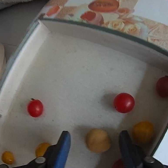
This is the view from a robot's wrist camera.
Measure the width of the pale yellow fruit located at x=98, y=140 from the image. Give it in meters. 0.024 meters
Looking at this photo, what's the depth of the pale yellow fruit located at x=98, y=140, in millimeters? 117 millimeters
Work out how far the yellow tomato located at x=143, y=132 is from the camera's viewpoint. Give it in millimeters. 111 millimeters
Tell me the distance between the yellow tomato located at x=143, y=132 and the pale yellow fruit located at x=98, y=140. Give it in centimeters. 4.2 centimeters
